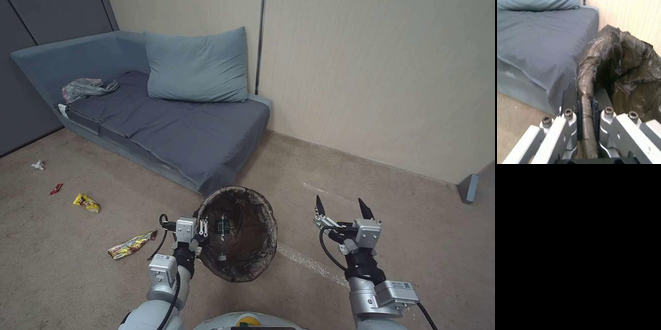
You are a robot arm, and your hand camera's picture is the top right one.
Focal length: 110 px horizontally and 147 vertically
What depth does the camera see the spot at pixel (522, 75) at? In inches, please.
18.6 in

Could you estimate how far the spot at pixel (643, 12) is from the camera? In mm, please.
965 mm

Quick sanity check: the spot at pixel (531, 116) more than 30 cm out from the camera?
yes

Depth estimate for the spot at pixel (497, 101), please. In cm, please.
68.4 cm

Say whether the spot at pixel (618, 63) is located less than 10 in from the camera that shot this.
yes

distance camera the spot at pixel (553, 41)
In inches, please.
20.6 in

